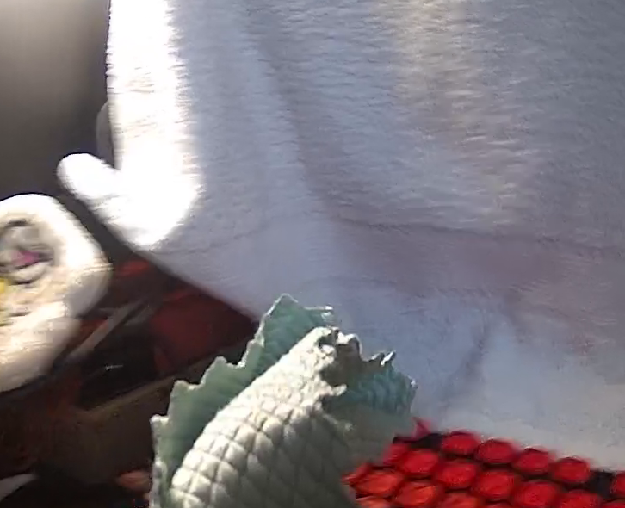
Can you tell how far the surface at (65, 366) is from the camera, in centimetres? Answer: About 27.1 cm
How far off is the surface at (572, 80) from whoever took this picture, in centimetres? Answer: About 24.5 cm
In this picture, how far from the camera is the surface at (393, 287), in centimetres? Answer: About 34.2 cm
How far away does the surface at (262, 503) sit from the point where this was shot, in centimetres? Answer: About 7.8 cm
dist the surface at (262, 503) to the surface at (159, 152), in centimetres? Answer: About 30.0 cm
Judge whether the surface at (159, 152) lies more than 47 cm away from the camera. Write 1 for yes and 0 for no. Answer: 0
